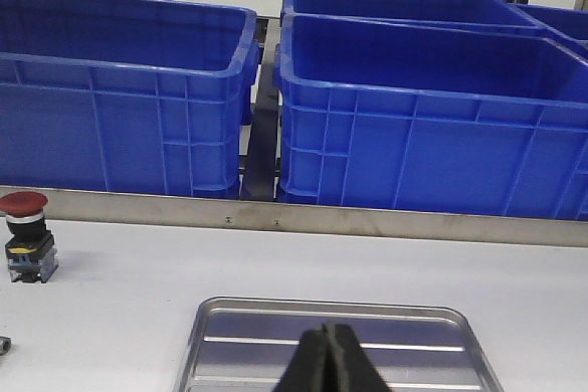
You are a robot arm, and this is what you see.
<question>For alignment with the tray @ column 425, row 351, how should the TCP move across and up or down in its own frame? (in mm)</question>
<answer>83 mm to the right, 166 mm down</answer>
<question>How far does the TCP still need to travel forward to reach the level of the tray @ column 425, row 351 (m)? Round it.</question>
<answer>around 0.25 m</answer>
